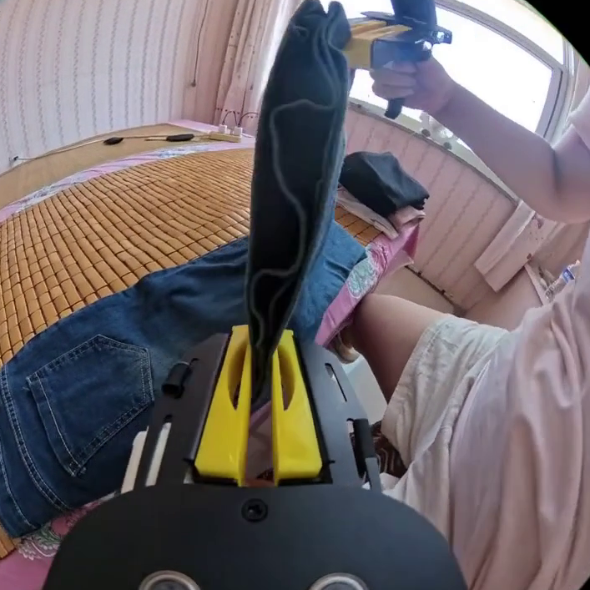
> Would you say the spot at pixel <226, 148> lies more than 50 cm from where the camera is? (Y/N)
Y
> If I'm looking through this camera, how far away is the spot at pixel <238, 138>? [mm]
1137 mm
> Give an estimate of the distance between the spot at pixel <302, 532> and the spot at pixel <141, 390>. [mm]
229 mm
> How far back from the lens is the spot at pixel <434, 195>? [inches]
54.1 in
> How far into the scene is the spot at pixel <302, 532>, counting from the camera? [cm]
3.5 cm
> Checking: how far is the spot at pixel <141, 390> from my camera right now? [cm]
19.3 cm
